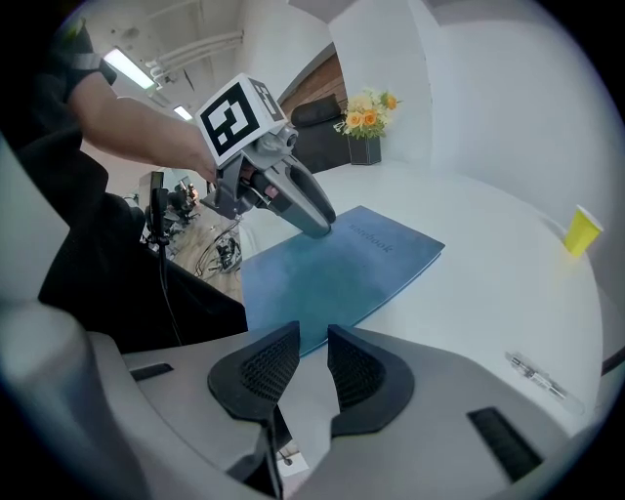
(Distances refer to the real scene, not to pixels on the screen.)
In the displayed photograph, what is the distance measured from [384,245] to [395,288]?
5.7 cm

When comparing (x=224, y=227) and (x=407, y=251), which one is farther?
(x=224, y=227)

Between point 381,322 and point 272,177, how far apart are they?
0.168m

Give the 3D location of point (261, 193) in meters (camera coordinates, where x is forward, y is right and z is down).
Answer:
(0.155, -0.059, -0.065)

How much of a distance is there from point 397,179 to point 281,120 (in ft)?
1.061

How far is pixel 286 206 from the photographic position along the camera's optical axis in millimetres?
160

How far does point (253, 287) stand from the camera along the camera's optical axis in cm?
16.4

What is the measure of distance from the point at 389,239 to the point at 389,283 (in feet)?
0.204

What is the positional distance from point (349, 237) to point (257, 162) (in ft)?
0.442

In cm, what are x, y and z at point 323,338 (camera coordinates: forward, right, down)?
(10.6, 0.8, 6.9)

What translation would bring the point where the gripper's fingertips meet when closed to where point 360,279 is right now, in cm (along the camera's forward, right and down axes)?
(2.8, 5.2, -2.6)

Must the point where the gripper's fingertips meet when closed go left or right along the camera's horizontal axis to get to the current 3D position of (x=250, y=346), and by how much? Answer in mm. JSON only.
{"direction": "left", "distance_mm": 28}

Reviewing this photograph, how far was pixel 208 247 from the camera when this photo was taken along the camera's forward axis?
2.022 m

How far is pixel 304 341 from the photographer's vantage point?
10.6cm

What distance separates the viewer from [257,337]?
0.269 feet

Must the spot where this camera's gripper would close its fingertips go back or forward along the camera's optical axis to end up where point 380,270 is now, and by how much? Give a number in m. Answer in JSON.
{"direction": "forward", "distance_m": 0.029}

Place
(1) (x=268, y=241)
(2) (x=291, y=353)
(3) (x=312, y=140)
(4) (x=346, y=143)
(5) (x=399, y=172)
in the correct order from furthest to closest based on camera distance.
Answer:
(3) (x=312, y=140) → (4) (x=346, y=143) → (5) (x=399, y=172) → (1) (x=268, y=241) → (2) (x=291, y=353)

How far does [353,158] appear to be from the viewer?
0.510m

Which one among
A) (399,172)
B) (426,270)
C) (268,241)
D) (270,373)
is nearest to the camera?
(270,373)

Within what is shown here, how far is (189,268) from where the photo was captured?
175.2 cm

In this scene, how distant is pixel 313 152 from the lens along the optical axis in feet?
2.854

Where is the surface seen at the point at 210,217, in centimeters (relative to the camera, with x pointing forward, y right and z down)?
(316.1, -254.5, -83.7)

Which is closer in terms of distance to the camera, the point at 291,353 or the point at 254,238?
the point at 291,353

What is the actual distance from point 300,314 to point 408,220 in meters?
0.199

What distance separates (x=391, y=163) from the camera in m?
0.462

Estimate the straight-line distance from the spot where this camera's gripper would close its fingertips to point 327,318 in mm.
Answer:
21
